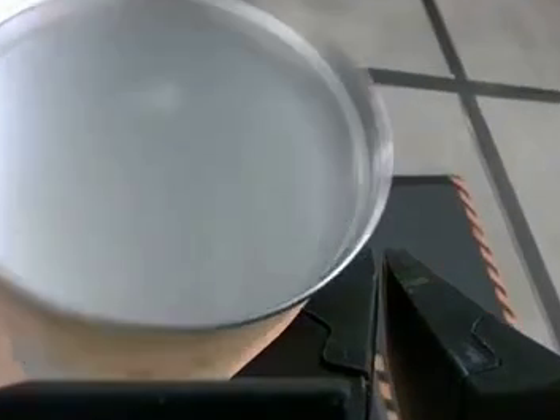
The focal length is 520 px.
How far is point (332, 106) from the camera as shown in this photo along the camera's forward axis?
99mm

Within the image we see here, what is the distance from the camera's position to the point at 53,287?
8.2 centimetres

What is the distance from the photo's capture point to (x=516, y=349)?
0.06 m

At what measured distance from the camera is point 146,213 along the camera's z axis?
0.09 meters

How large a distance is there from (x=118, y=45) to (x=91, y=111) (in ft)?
0.04

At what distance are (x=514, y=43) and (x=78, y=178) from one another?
2.25 metres

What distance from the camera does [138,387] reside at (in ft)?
0.12

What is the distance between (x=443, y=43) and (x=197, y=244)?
1.98 m

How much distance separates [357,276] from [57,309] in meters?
0.05

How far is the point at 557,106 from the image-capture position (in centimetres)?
188.0

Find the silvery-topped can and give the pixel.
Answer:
[178,357]

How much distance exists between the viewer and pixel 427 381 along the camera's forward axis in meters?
0.07

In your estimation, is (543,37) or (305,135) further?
(543,37)

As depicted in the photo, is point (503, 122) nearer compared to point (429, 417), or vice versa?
point (429, 417)

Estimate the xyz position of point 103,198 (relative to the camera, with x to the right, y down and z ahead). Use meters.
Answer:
(-0.028, -0.002, 0.087)

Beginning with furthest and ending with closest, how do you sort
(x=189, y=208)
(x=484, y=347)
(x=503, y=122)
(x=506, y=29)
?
(x=506, y=29) → (x=503, y=122) → (x=189, y=208) → (x=484, y=347)

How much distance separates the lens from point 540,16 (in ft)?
7.05

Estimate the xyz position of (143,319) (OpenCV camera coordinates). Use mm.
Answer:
(-20, 17, 82)
